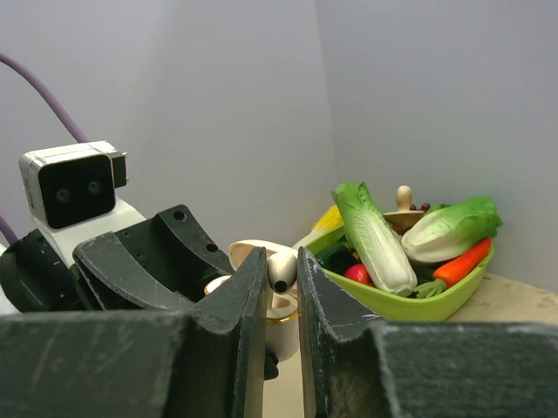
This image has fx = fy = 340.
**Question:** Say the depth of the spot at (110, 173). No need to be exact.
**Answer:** About 21 cm.

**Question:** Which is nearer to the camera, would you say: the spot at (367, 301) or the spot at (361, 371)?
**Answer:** The spot at (361, 371).

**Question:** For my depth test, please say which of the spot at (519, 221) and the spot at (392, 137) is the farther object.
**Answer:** The spot at (392, 137).

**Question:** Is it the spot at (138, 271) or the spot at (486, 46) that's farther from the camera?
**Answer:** The spot at (486, 46).

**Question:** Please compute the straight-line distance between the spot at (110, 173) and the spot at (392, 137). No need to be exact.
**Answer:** About 70 cm.

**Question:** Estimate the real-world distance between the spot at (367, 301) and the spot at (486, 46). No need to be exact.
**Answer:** About 49 cm.

